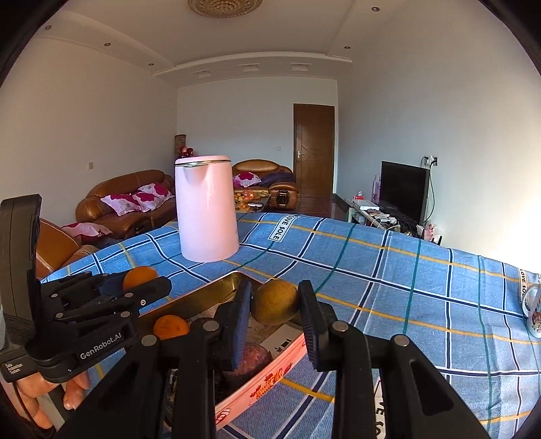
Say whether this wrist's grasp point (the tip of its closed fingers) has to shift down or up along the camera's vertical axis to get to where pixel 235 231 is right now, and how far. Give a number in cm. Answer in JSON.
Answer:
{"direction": "up", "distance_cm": 3.9}

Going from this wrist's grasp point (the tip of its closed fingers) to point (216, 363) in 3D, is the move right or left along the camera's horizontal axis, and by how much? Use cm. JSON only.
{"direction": "left", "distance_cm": 2.2}

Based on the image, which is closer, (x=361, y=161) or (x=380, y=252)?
(x=380, y=252)

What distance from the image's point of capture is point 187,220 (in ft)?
1.298

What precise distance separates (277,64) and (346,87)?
1387 millimetres

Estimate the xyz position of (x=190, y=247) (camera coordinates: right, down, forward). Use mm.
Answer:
(-175, 32, 415)

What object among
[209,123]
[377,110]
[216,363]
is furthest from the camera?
[209,123]

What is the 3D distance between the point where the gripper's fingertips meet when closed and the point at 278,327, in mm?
153

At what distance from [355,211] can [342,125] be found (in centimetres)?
242.3

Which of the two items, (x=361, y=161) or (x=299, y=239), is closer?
(x=299, y=239)

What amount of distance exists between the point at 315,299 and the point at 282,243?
36.3 centimetres

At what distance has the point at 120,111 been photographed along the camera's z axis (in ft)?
7.344

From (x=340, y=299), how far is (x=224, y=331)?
10.53 inches

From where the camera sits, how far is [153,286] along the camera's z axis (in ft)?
0.483

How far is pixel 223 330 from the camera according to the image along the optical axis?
0.078 m

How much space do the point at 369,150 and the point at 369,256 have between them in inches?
107.85

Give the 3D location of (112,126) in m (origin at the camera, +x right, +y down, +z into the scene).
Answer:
(-2.482, -1.645, 2.168)

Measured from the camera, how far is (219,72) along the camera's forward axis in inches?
125.36

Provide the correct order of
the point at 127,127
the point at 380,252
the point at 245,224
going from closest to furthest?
1. the point at 380,252
2. the point at 245,224
3. the point at 127,127

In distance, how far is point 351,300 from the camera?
0.301m

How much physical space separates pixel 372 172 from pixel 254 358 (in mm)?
2867

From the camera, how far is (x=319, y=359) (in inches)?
2.59

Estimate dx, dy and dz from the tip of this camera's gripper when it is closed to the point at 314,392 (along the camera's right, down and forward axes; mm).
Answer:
(41, 126, 32)

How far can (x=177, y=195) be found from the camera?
0.393 metres

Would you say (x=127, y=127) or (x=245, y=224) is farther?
(x=127, y=127)

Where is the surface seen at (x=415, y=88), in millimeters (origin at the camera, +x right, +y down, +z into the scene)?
(1311, -1334, 1219)

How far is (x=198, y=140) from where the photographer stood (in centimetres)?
399.2
